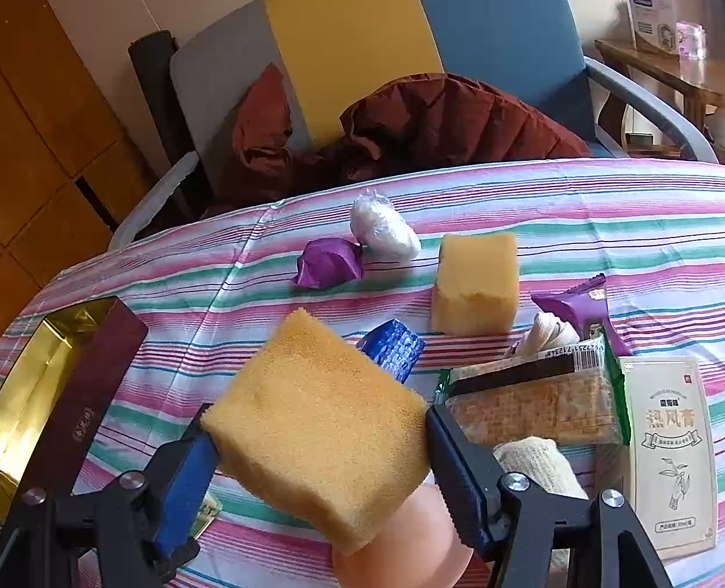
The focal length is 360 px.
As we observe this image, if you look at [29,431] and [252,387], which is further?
[29,431]

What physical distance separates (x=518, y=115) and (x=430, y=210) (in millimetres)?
257

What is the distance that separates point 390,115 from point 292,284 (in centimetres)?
34.2

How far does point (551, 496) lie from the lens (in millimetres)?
65

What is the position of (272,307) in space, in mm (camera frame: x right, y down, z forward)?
(-77, 12, 299)

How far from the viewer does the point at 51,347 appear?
0.400 m

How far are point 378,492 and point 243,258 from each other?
1.069 ft

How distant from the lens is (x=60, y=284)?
617mm

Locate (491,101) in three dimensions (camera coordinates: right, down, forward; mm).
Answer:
(194, -281, 443)

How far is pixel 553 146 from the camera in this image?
426mm

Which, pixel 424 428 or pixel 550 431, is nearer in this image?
pixel 424 428

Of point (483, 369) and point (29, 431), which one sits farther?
point (29, 431)

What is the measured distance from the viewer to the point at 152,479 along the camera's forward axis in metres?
0.067

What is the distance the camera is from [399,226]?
0.274m

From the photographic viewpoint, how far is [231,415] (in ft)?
0.339

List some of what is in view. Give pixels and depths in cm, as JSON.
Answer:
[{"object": "cracker pack", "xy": [534, 402], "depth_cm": 15.0}, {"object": "purple sachet", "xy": [581, 309], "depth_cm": 18.0}, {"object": "yellow sponge", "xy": [319, 424], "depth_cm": 10.7}, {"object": "white wad", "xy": [383, 229], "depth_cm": 27.3}, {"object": "red jacket", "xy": [441, 123], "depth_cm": 48.1}, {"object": "peach ball", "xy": [400, 564], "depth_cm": 11.1}]

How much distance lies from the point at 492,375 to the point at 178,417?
0.231 meters

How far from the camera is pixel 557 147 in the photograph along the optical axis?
0.424 meters
